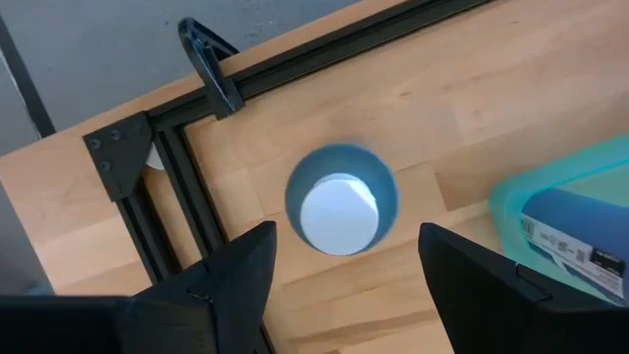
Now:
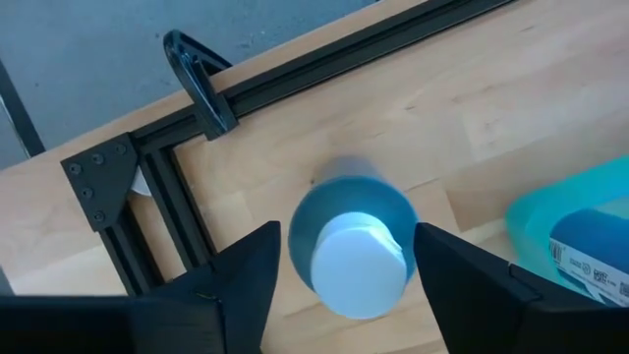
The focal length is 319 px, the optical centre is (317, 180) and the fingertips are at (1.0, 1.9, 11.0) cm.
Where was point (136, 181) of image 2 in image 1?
[150, 156]
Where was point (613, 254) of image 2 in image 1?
[575, 226]
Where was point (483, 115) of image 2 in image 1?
[472, 102]
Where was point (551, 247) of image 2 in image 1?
[524, 222]
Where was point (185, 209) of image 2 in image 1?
[194, 185]
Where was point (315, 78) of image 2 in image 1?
[318, 64]
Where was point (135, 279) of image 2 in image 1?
[148, 248]
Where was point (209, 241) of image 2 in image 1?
[216, 214]
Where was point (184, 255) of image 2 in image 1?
[193, 226]
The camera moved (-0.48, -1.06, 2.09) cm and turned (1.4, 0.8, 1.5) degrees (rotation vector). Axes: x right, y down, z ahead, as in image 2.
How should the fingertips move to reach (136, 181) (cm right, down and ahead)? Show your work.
In image 1: (150, 156)
Lens distortion: small
Corrected for the turn = (150, 156) rotated by (-1.4, -0.8, -1.5) degrees = (144, 168)
Disparity in y = 168 - 181 = -13 px
Pixels from centre = 168 - 180 = -12 px
Depth = (focal length * move down - pixels from centre * move ahead) / disparity = (319 * (-1.06) - (-12) * 2.09) / (-13) = (-338.14 - (-25.08)) / (-13) = -313.06 / (-13) = 24.1 cm
Right of the camera = (x - centre x) * depth / focal length = (136 - 317) * 24.1 / 319 = -13.7 cm
Down from the camera = (y - centre y) * depth / focal length = (181 - 180) * 24.1 / 319 = 0.1 cm
From the fingertips = (right, down, depth) - fingertips = (-13.7, 0.1, 24.1) - (1.0, 1.9, 11.0) = (-14.7, -1.8, 13.1) cm
Would the fingertips close on that exact spot? no
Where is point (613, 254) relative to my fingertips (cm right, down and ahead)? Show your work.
In image 1: (575, 226)
Lens distortion: small
Corrected for the turn = (575, 226) rotated by (-1.4, -0.8, -1.5) degrees = (570, 227)
Disparity in x = 570 - 613 = -43 px
Pixels from centre = 570 - 317 = 253 px
Depth = (focal length * move right - pixels from centre * move ahead) / disparity = (319 * (-0.48) - 253 * 2.09) / (-43) = (-153.12 - 528.77) / (-43) = -681.89 / (-43) = 15.9 cm
Right of the camera = (x - centre x) * depth / focal length = (613 - 317) * 15.9 / 319 = 14.8 cm
Down from the camera = (y - centre y) * depth / focal length = (254 - 180) * 15.9 / 319 = 3.7 cm
From the fingertips = (right, down, depth) - fingertips = (14.8, 3.7, 15.9) - (1.0, 1.9, 11.0) = (13.8, 1.8, 4.9) cm
Would the fingertips close on that exact spot? no
